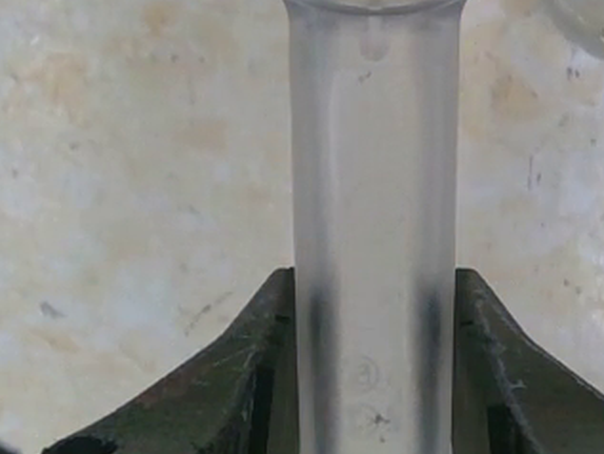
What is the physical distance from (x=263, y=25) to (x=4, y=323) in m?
0.172

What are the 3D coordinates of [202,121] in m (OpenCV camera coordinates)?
(-0.038, -0.042, 0.330)

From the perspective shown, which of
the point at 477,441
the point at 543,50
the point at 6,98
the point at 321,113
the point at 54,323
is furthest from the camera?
the point at 54,323

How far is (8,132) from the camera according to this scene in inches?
13.74

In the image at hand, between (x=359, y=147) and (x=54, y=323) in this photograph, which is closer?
(x=359, y=147)

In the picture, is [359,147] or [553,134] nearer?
[359,147]

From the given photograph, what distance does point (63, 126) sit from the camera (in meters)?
0.343

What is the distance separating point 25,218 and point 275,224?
0.347ft

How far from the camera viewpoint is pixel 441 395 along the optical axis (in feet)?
0.423

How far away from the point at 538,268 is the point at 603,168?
1.82 inches

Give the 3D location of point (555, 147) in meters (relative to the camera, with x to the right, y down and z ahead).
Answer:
(0.096, -0.030, 0.303)

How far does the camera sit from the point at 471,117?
0.307 m

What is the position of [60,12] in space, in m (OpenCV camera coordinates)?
(-0.094, -0.084, 0.331)

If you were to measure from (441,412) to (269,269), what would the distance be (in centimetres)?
21.4

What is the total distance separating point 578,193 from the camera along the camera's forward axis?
0.305m

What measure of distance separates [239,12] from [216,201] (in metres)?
0.075

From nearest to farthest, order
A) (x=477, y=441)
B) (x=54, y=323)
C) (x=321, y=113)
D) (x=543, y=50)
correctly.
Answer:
(x=477, y=441) → (x=321, y=113) → (x=543, y=50) → (x=54, y=323)

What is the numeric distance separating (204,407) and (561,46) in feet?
0.806

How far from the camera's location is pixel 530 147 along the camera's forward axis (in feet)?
1.000

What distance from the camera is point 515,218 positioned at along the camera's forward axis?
1.027 ft

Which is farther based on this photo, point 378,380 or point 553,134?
point 553,134

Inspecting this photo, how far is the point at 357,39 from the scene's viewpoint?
0.364ft

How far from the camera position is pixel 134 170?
0.342 meters
